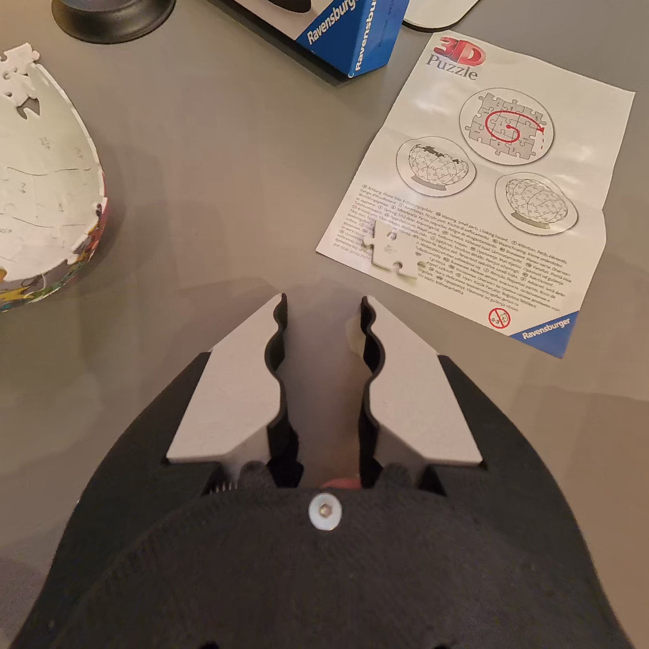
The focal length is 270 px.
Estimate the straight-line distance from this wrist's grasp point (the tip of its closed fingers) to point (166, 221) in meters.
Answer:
0.110

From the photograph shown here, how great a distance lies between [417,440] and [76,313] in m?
0.186

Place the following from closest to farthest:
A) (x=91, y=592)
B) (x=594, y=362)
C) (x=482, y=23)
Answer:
(x=91, y=592)
(x=594, y=362)
(x=482, y=23)

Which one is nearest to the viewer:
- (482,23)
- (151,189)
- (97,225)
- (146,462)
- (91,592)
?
(91,592)

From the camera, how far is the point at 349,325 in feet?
0.502

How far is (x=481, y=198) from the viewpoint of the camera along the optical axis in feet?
0.564

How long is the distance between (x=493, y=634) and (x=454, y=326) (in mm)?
133

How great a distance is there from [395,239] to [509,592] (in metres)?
0.155

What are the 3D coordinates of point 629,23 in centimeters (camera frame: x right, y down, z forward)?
(23.6, -23.2, 21.1)

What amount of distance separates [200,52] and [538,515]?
1.011 ft

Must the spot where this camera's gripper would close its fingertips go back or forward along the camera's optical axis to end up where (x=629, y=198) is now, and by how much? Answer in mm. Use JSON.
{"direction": "forward", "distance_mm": 21}

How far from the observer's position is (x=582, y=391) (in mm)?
145

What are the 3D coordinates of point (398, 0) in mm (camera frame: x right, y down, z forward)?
(45, -194, 163)

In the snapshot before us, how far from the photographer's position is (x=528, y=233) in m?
0.166

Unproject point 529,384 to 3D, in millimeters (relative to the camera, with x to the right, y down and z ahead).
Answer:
(110, 32, 146)

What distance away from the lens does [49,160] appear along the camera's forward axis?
0.152 metres

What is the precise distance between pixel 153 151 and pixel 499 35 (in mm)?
268

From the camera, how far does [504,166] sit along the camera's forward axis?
0.586 feet

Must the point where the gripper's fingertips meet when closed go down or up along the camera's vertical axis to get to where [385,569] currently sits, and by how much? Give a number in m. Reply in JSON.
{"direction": "down", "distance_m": 0.053}

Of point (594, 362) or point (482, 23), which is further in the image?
point (482, 23)

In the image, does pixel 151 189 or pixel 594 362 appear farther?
pixel 151 189

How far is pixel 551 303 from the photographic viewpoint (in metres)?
0.156

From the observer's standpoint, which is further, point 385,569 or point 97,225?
point 97,225

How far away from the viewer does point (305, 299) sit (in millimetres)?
156

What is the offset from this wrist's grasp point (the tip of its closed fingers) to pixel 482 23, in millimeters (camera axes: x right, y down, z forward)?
(121, -216, 57)

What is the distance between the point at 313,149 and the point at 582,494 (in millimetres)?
244

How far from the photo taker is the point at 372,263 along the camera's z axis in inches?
6.38
